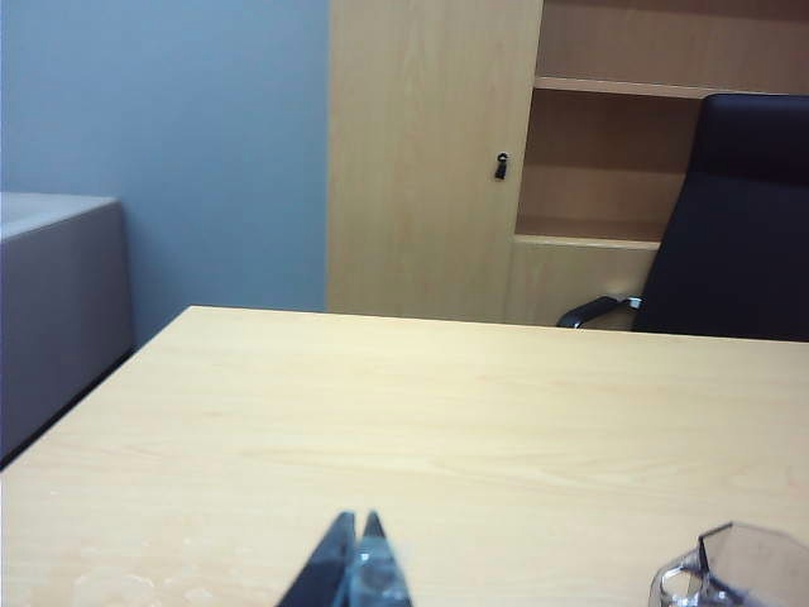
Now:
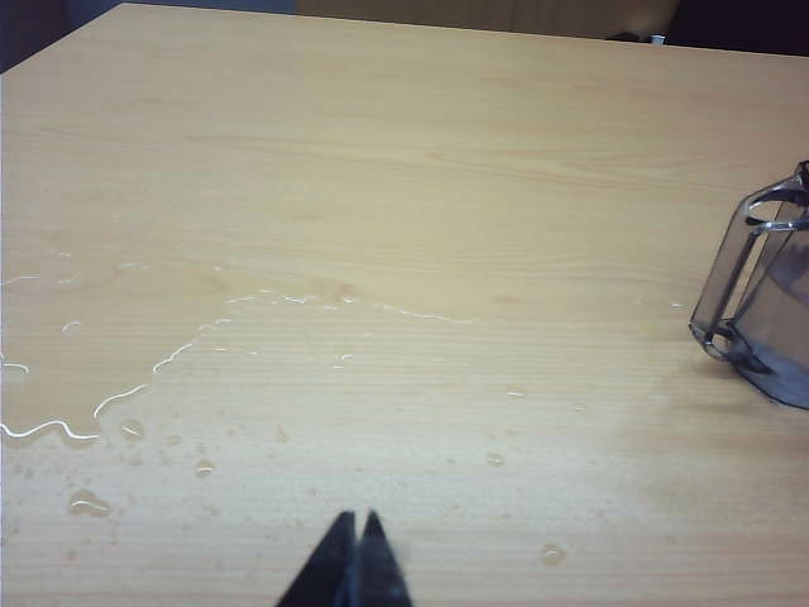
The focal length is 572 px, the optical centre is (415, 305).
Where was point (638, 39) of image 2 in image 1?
[617, 304]
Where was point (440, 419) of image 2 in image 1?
out of view
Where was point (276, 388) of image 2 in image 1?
out of view
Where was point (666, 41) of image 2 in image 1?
[642, 307]
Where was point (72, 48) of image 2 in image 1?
[151, 358]
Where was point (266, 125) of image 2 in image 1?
[303, 436]
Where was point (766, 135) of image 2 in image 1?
[717, 433]
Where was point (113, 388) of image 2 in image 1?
out of view
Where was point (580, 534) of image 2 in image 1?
out of view
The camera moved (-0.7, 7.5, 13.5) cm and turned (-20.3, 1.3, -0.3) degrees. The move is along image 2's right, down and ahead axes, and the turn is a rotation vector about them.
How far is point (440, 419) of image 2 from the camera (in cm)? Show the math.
In image 1: out of view, so can't triangulate
Depth ≈ 26.5 cm
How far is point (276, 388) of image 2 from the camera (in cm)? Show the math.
In image 1: out of view, so can't triangulate
Depth ≈ 27.2 cm
